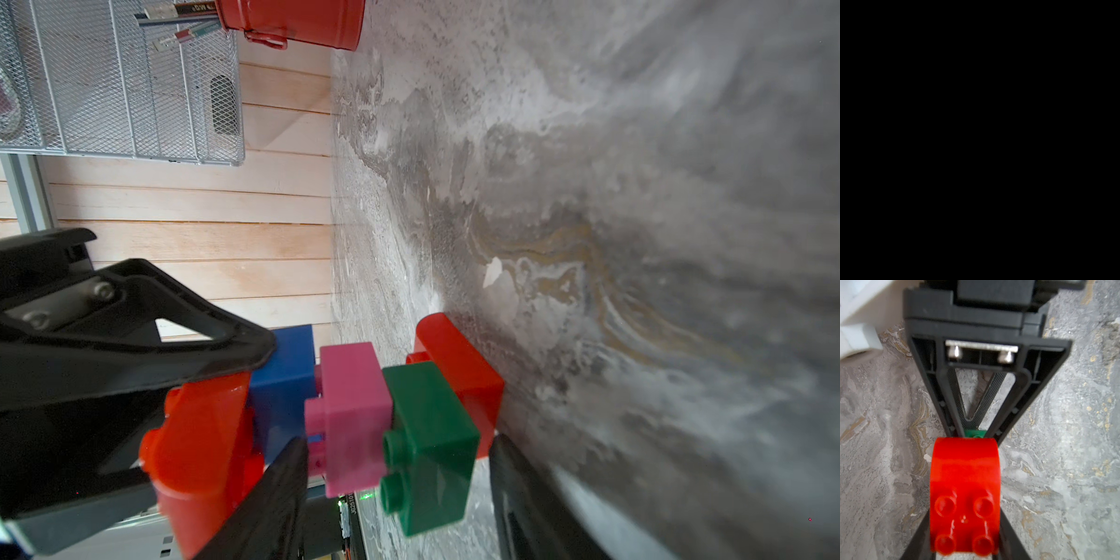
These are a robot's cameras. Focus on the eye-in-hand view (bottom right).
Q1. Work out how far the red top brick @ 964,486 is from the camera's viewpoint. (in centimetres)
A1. 7.0 centimetres

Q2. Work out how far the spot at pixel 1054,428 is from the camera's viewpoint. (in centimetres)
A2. 16.5 centimetres

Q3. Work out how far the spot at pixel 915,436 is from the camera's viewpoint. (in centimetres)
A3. 16.3 centimetres

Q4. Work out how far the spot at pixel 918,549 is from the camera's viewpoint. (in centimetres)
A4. 6.0 centimetres

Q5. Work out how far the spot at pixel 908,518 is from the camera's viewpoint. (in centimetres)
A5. 16.4 centimetres

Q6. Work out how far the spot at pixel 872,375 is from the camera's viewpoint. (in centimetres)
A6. 16.2 centimetres

